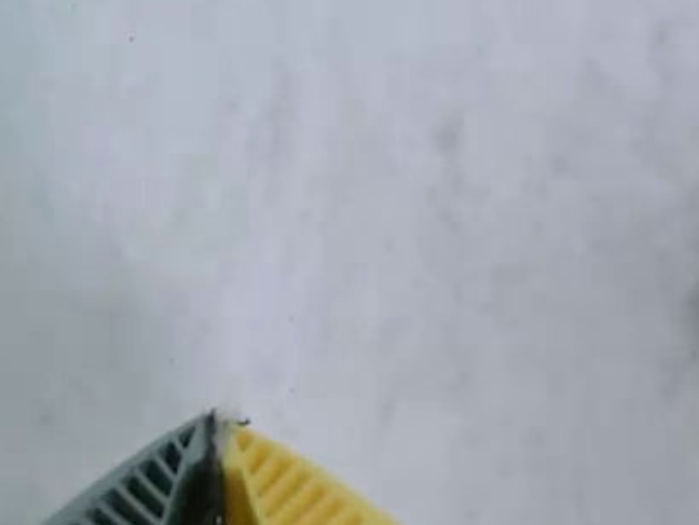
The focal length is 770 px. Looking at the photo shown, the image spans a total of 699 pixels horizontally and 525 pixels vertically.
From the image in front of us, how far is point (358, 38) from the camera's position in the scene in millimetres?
200

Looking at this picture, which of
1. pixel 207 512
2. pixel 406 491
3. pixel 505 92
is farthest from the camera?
pixel 505 92

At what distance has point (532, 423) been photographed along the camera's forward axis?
0.589 ft

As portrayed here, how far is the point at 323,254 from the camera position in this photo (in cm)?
18.9

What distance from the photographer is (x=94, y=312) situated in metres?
0.186

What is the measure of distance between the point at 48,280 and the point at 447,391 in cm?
10.2

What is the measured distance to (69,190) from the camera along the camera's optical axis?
193 millimetres

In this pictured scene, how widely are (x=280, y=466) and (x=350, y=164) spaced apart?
0.092 metres

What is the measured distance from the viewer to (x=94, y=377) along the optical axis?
18.2cm

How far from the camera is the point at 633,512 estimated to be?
0.574ft

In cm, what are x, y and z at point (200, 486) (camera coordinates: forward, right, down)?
(12.0, -2.4, 3.6)

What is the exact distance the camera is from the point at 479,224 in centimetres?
19.0

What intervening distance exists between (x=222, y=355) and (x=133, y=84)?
7.5 centimetres

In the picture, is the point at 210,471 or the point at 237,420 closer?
the point at 210,471

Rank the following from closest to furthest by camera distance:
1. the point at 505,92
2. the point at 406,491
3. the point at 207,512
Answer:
the point at 207,512, the point at 406,491, the point at 505,92

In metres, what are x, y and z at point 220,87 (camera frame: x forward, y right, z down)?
(0.198, -0.033, -0.045)

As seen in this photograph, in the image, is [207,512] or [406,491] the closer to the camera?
[207,512]

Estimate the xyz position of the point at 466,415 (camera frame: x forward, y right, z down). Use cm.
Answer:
(18.0, 2.7, 3.5)

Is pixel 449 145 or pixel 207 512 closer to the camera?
pixel 207 512

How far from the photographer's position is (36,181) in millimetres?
194

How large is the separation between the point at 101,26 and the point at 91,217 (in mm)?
52

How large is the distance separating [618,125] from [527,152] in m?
0.022

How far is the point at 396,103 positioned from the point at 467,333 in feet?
0.196
